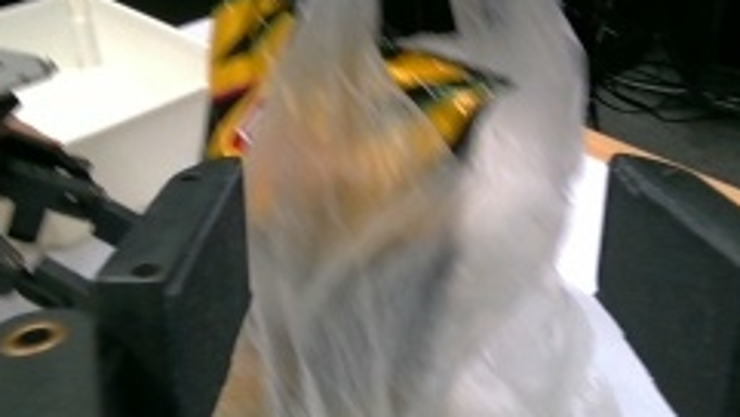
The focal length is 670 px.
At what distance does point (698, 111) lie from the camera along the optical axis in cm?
185.9

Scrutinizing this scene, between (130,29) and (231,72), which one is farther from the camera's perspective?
(130,29)

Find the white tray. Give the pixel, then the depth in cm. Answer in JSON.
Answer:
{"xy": [133, 81], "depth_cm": 62.9}

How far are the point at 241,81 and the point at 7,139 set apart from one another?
15.8 cm

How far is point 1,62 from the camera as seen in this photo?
12.93 inches

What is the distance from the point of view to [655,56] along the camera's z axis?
213.1 cm

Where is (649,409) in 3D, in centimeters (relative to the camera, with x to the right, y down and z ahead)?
(13.7, 9.8, 33.4)

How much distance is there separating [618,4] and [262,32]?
1960 mm

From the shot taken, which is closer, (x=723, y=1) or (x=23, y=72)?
(x=23, y=72)

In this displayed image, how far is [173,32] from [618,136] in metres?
1.492

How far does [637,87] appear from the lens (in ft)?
6.540

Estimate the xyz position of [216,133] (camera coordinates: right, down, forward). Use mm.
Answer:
(-64, -32, 279)

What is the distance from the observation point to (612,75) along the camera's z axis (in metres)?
2.023

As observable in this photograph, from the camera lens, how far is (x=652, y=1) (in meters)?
2.029

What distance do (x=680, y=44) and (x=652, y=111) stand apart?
25.9 centimetres

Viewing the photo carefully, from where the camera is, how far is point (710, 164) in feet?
5.441

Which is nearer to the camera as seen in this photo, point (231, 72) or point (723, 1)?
point (231, 72)

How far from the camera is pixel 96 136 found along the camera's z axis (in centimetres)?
41.3
